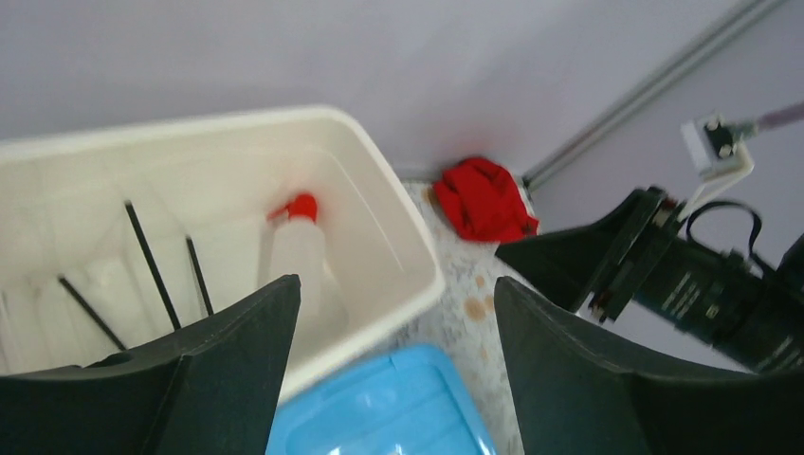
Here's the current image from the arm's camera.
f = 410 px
Would you need to slide right to line up with the red cap seen at (303, 207)? (yes/no) Answer: no
Please tell me the depth of the red cap seen at (303, 207) as seen from the camera. Use cm. Number only. Answer: 50
